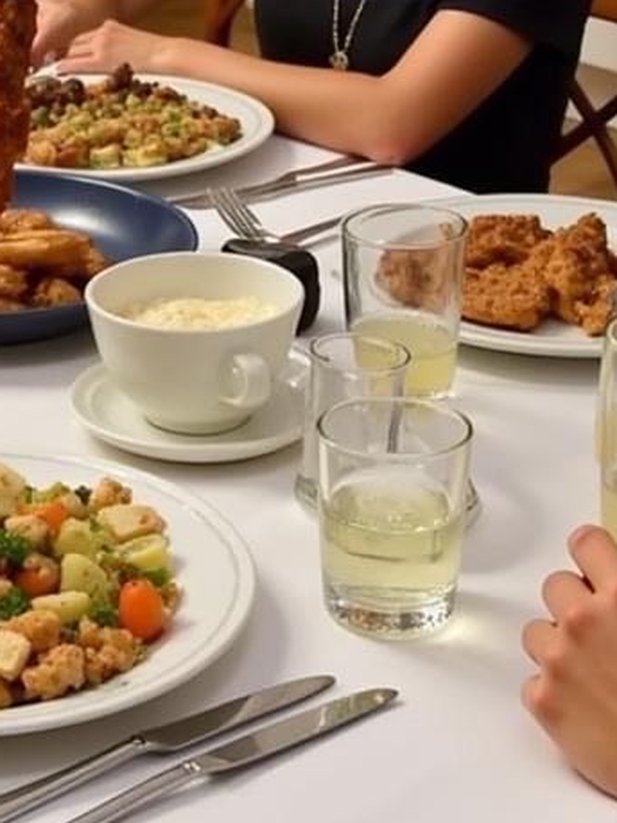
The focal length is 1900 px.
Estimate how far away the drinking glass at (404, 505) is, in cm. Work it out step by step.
Endpoints: (394, 399), (394, 639)
Real size ~ 14.5 cm
Apparent size = 639 - 399 = 240 px
Depth = focal length * real size / apparent size = 1900 * 14.5 / 240 = 114.8 cm
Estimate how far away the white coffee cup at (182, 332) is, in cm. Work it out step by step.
Endpoints: (85, 305), (302, 305)
Real size ~ 15.5 cm
Apparent size = 302 - 85 = 217 px
Depth = focal length * real size / apparent size = 1900 * 15.5 / 217 = 135.7 cm
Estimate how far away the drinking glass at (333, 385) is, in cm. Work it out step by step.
Endpoints: (331, 333), (315, 509)
Real size ~ 11.6 cm
Apparent size = sqrt((331 - 315)**2 + (509 - 333)**2) = 177 px
Depth = focal length * real size / apparent size = 1900 * 11.6 / 177 = 124.5 cm
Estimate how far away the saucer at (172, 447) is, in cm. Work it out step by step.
Endpoints: (75, 415), (306, 402)
Real size ~ 16.9 cm
Apparent size = sqrt((306 - 75)**2 + (415 - 402)**2) = 231 px
Depth = focal length * real size / apparent size = 1900 * 16.9 / 231 = 139.0 cm
